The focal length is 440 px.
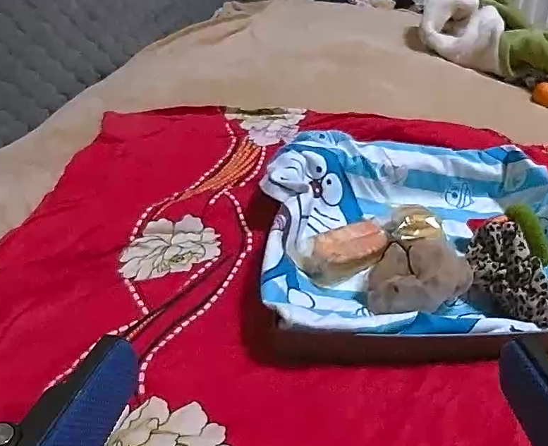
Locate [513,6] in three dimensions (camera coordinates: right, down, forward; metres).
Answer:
(0.669, -0.622, 0.998)

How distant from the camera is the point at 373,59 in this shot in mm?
937

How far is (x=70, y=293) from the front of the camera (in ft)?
1.111

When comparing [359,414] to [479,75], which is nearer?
[359,414]

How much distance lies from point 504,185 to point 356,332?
29.2 cm

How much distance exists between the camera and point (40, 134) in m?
0.623

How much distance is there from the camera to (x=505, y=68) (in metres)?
0.887

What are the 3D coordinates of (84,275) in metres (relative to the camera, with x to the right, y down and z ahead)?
(-0.167, 0.046, 0.355)

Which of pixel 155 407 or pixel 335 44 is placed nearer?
pixel 155 407

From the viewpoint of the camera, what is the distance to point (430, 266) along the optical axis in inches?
12.91

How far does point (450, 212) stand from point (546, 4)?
2.565 meters

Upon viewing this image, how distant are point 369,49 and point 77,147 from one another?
2.444 feet

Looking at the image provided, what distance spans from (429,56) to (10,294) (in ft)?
3.413

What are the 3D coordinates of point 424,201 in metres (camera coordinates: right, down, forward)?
(0.170, -0.024, 0.472)

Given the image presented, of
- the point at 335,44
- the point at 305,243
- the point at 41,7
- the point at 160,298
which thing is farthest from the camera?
the point at 335,44

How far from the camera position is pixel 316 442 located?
25.8 centimetres

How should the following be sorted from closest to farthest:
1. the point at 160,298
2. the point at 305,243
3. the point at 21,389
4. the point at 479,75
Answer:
1. the point at 21,389
2. the point at 160,298
3. the point at 305,243
4. the point at 479,75

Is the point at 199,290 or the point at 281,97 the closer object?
the point at 199,290

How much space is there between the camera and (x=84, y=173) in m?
0.480

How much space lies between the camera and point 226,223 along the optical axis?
0.438 m

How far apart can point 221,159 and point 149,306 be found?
24.0cm

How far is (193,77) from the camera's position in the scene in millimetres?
788

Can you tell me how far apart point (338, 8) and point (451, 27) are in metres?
0.524
